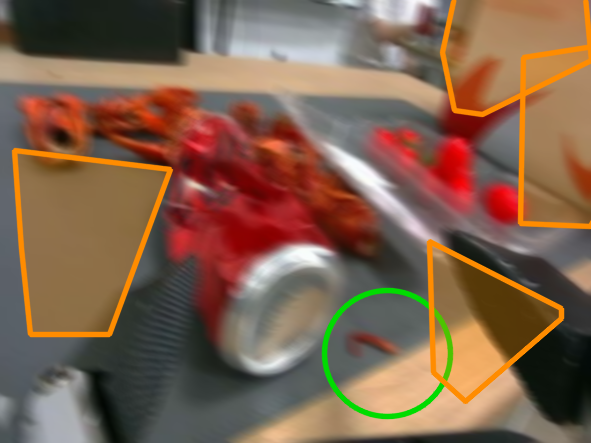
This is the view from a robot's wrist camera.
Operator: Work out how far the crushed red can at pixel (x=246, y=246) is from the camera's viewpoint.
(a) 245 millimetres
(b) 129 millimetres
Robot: (b) 129 millimetres
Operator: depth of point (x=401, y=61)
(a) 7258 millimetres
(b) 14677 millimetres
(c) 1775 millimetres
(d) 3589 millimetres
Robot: (c) 1775 millimetres
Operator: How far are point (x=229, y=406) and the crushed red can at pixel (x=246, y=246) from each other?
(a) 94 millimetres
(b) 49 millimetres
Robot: (b) 49 millimetres
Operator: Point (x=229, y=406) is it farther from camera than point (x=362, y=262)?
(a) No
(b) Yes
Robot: (a) No
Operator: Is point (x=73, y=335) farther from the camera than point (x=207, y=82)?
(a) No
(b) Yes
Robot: (a) No
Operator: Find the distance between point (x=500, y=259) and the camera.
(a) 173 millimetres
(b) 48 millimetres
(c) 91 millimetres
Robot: (c) 91 millimetres
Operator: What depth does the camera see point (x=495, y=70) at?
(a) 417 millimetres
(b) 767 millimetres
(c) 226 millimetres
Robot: (a) 417 millimetres
